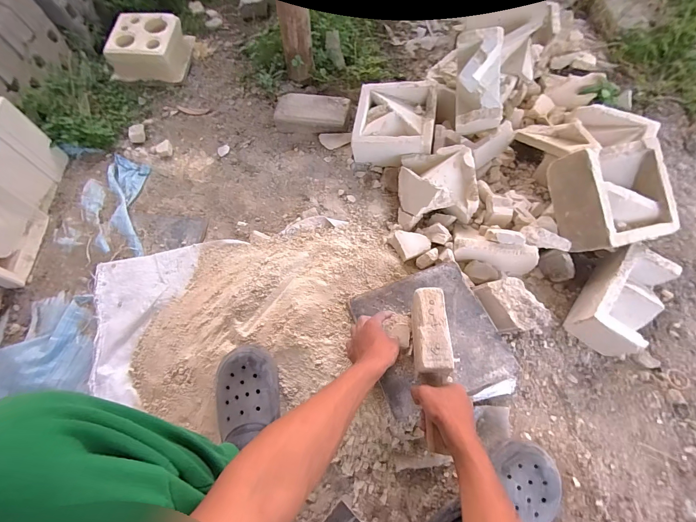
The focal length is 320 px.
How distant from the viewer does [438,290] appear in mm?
556

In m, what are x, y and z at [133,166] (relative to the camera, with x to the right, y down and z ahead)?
(-0.614, -0.270, 0.910)

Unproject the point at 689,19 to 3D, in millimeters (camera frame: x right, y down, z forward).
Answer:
(971, -687, 960)

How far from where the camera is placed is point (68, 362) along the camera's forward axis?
66.8 cm

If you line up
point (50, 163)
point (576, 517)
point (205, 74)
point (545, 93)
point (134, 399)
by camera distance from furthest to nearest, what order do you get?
point (205, 74)
point (545, 93)
point (50, 163)
point (134, 399)
point (576, 517)

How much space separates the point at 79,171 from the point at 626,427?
1.439 metres

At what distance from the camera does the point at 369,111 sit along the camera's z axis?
0.862m

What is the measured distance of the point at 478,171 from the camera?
0.856m

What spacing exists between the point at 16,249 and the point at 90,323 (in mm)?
276

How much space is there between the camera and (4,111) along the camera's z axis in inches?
29.87

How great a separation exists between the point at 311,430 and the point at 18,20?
4.386 ft

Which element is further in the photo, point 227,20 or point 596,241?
point 227,20

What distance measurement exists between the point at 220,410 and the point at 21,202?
2.431 feet

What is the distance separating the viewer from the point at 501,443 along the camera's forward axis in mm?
593

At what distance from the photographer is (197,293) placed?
2.366 ft

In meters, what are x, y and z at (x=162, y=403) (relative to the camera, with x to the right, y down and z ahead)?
(-0.366, 0.282, 0.622)

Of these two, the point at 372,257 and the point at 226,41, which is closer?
the point at 372,257

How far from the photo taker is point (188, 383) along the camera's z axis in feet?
2.057

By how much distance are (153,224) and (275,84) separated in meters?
0.571

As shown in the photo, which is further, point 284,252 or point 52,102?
point 52,102

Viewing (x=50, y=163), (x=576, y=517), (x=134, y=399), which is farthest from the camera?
(x=50, y=163)

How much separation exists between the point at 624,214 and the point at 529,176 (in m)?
0.256

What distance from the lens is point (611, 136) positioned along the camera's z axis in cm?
82.4
